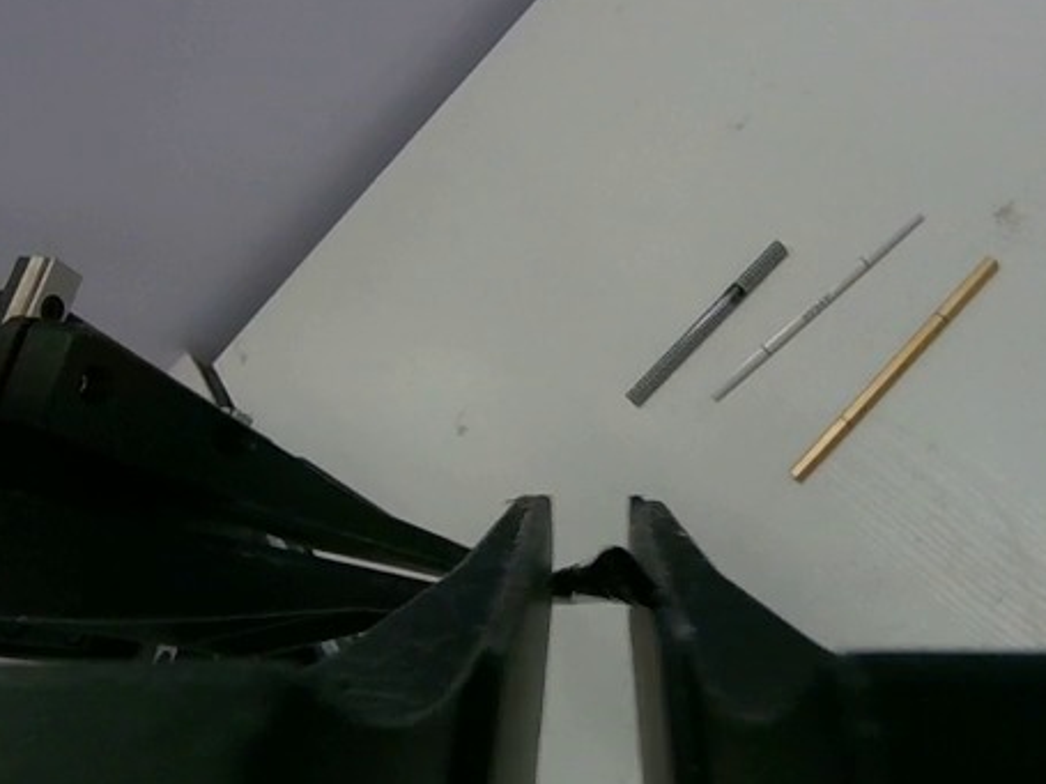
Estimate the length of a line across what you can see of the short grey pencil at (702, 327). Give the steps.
Real span ≈ 12.9 cm
Edge pixels: (631, 401), (783, 244)
Span in the image = √((783 − 631)² + (401 − 244)²) = 219 px
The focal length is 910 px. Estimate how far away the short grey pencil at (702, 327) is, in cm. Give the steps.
Distance from the camera = focal length × real span ÷ span in the image = 910 × 12.9 ÷ 219 = 53.6 cm
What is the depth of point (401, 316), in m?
0.695
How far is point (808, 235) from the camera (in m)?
0.534
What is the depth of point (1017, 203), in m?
0.475
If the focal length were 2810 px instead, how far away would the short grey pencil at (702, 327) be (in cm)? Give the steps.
Distance from the camera = focal length × real span ÷ span in the image = 2810 × 12.9 ÷ 219 = 165.5 cm
